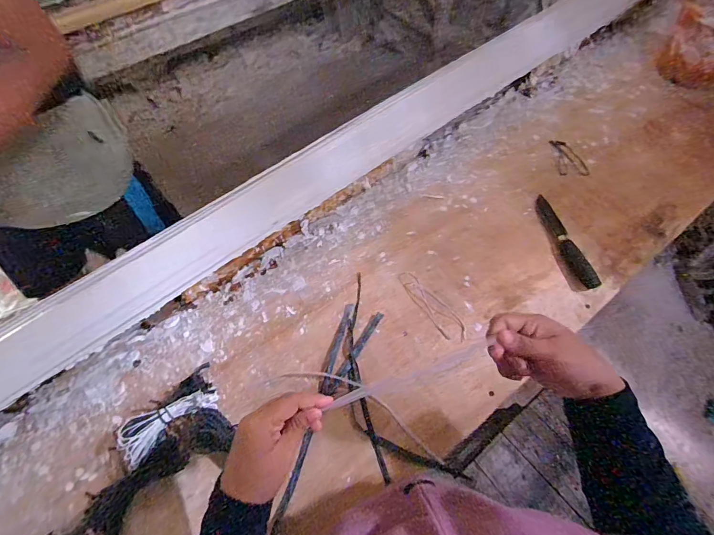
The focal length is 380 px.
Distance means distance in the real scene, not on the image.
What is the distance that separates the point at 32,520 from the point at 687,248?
2.062 metres

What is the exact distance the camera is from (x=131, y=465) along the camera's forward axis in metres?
0.500

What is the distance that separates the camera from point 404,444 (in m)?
0.536

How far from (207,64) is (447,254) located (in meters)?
1.961

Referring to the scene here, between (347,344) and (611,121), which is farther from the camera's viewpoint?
(611,121)

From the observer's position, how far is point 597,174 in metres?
0.759

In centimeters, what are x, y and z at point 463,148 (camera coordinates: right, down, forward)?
(22.6, -25.4, 79.9)

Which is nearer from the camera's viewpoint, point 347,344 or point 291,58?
point 347,344

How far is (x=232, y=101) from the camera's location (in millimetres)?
2102

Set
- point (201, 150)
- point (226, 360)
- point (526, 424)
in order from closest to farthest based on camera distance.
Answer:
point (226, 360) < point (526, 424) < point (201, 150)

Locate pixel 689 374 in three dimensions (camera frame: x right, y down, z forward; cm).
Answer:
(116.2, 37.2, 130.9)

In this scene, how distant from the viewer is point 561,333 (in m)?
0.356

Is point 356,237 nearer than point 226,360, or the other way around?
point 226,360

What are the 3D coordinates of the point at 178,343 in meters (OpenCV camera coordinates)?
(-0.293, 0.124, 0.616)

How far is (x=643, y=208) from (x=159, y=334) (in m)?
0.901

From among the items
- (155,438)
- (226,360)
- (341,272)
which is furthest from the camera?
(341,272)

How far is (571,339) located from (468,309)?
282mm

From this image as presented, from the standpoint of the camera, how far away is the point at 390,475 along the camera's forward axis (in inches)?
20.36

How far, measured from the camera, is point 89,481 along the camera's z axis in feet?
1.712

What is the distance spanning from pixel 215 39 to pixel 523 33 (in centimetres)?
173.6

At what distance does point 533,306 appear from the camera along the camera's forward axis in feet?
2.047

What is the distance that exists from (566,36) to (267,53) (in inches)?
66.19

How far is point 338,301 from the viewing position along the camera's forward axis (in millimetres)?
648
